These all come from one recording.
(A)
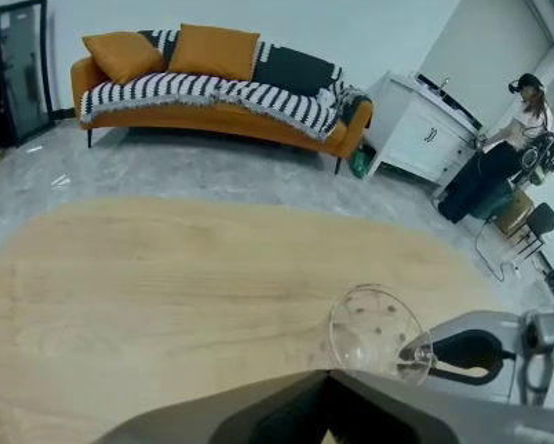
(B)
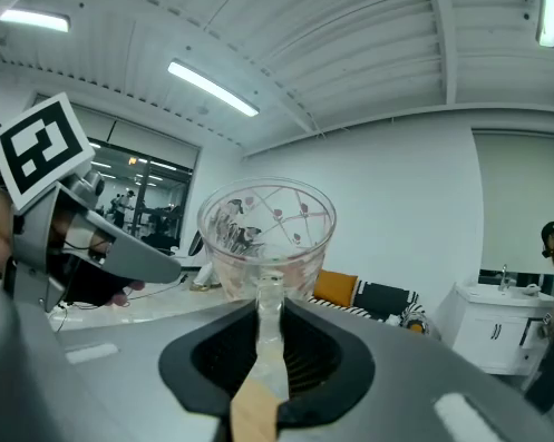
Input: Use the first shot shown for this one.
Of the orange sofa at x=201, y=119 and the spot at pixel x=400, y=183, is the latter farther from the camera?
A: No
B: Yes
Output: B
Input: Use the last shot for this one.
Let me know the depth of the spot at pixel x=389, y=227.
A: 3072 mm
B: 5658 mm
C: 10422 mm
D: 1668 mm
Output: D
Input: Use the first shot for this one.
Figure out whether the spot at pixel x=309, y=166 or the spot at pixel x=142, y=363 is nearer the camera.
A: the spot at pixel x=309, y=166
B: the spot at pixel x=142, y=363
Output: B
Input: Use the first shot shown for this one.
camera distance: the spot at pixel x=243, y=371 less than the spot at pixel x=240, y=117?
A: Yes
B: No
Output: A
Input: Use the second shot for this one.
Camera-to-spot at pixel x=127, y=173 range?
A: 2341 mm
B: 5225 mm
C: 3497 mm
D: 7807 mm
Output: A
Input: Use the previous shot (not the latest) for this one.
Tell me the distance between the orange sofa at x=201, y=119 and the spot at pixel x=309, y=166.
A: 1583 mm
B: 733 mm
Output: B
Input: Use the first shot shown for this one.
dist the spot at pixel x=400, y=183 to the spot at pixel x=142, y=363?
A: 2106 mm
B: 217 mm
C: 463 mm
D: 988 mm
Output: A
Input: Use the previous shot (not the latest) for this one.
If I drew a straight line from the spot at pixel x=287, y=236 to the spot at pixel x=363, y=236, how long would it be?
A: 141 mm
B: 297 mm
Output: A
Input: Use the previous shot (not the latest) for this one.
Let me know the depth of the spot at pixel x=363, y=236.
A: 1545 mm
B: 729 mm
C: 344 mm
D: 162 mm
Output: C
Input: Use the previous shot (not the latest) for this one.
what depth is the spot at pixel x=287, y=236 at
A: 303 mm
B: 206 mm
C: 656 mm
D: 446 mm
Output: A
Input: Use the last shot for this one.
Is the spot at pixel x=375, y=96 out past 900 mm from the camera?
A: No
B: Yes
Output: B
